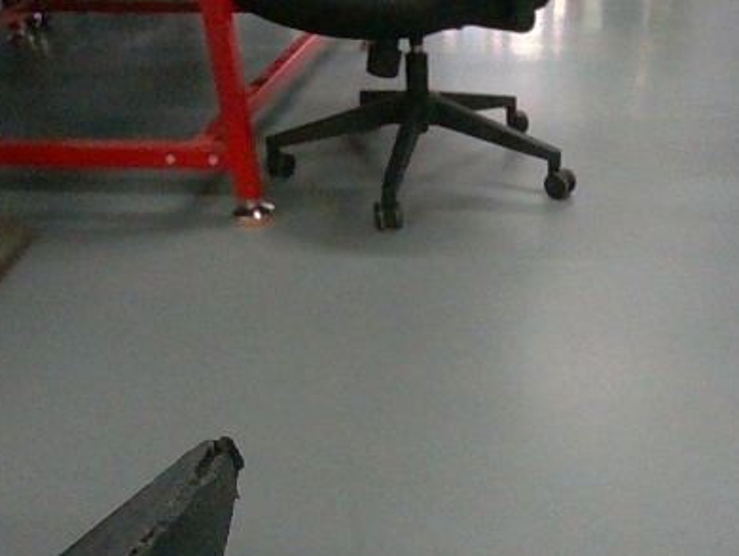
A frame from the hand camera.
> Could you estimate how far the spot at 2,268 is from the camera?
From the lens, the spot at 2,268 is about 1.41 m away.
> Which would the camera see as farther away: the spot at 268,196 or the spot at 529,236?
Of the spot at 268,196 and the spot at 529,236, the camera is farther from the spot at 268,196.
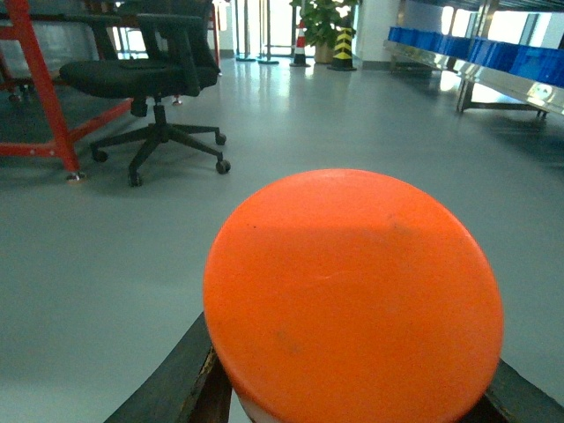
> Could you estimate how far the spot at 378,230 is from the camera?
From the lens, the spot at 378,230 is about 0.06 m away.
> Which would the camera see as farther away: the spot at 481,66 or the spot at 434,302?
Of the spot at 481,66 and the spot at 434,302, the camera is farther from the spot at 481,66.
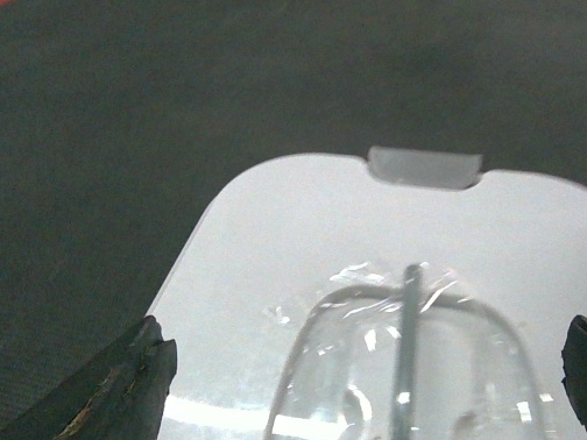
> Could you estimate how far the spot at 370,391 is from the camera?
From the lens, the spot at 370,391 is about 0.19 m away.
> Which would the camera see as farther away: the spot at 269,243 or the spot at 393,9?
Of the spot at 269,243 and the spot at 393,9, the camera is farther from the spot at 393,9.
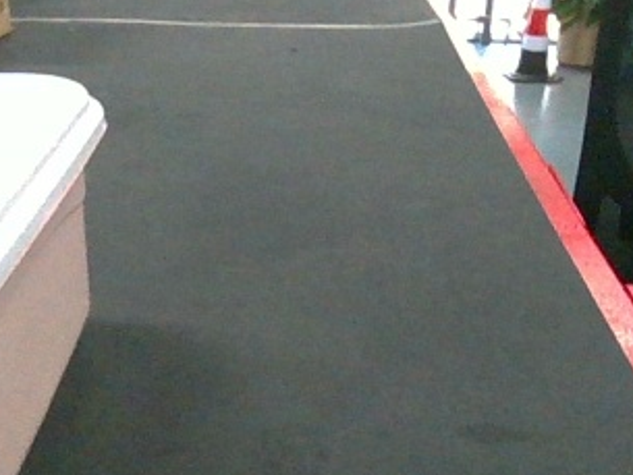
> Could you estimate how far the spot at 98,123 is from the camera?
From the lens, the spot at 98,123 is about 0.47 m away.
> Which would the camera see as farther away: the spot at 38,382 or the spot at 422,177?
Of the spot at 38,382 and the spot at 422,177, the camera is farther from the spot at 422,177.
